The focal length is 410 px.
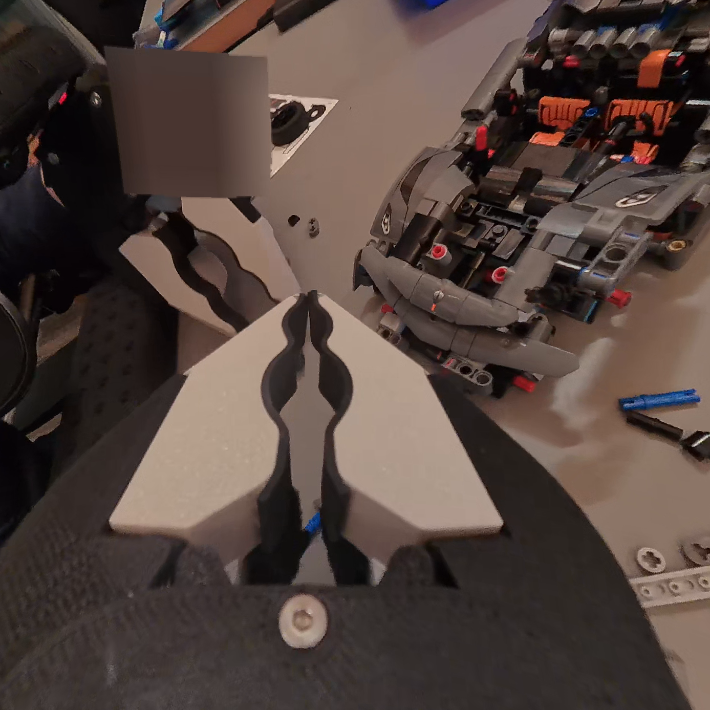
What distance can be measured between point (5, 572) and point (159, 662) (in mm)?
28

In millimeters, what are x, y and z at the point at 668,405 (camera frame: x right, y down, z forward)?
(116, 18, 172)

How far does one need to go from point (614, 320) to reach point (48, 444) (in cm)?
43.8

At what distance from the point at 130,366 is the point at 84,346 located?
0.07 m

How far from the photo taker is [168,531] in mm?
62

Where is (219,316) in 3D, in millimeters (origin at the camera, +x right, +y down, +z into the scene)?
(-82, -24, 236)

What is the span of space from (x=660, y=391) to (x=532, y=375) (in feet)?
0.14

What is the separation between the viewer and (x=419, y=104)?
314 mm

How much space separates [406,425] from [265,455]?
2.8 centimetres

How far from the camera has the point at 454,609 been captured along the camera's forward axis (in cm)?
5.4

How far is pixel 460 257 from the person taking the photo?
0.675 feet

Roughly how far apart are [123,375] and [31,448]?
127mm

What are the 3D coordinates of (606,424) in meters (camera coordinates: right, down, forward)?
(0.097, 0.027, 0.178)

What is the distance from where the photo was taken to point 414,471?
7.6cm

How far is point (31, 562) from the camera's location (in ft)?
0.18

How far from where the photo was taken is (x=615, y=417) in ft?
0.58

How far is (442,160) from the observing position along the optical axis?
212 mm

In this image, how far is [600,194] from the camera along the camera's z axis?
0.451 ft
